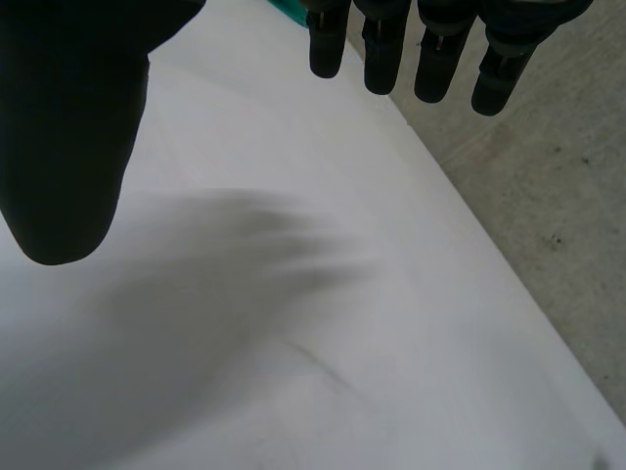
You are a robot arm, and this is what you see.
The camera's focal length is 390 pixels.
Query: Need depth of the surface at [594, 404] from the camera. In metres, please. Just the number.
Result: 0.478
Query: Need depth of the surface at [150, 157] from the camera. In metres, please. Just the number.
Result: 0.209
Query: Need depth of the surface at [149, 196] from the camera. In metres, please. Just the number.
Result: 0.193
